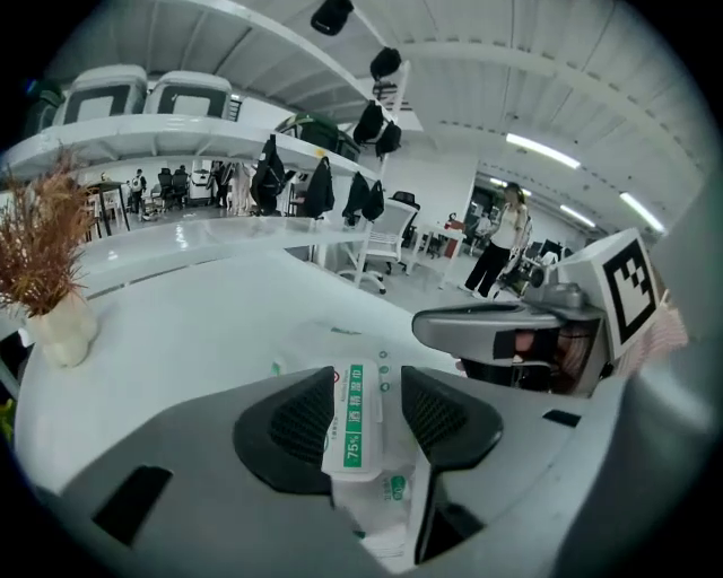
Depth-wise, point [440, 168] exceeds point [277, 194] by 3067 mm.
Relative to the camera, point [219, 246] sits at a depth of 469 mm.
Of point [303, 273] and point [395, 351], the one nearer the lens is point [395, 351].
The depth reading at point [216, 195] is 3099 mm.
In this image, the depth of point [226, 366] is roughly 155 mm.
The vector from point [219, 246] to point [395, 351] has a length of 628 mm.
